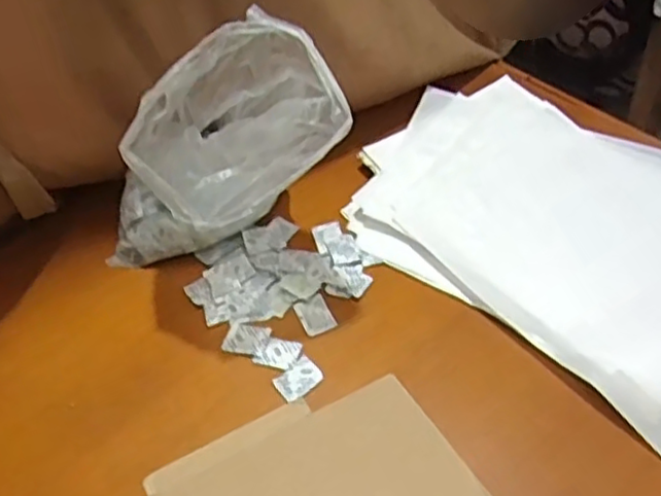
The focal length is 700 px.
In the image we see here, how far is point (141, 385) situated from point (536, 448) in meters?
0.340

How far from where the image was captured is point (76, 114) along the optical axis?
0.660 m

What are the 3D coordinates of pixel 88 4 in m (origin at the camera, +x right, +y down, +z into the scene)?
(-0.205, -0.206, 0.588)

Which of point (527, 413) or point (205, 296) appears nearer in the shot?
point (527, 413)

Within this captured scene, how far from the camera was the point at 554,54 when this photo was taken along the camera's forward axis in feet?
5.852

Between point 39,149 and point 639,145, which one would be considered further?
point 639,145

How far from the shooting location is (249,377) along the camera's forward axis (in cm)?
61.3

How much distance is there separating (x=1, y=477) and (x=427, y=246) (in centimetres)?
42.2

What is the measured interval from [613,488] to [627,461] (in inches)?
0.98

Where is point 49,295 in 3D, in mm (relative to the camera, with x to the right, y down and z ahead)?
(-276, 47, 685)

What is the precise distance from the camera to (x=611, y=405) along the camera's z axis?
1.832ft

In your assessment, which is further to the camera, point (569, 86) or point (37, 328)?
point (569, 86)

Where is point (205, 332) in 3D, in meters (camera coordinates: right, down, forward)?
(-0.115, 0.078, 0.642)

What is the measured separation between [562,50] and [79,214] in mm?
1418

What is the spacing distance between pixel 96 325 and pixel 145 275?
0.068 metres

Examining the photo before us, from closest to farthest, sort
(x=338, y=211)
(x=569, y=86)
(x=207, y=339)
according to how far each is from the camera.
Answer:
(x=207, y=339), (x=338, y=211), (x=569, y=86)

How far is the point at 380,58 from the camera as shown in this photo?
2.315 feet

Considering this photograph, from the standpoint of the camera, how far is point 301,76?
0.536 meters

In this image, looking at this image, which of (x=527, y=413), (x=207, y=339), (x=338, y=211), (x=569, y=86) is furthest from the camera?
(x=569, y=86)

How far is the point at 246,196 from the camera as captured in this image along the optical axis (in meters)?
0.519

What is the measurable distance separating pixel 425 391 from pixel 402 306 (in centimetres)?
8.7

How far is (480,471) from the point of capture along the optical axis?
1.847 ft

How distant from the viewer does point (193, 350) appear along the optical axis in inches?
24.88
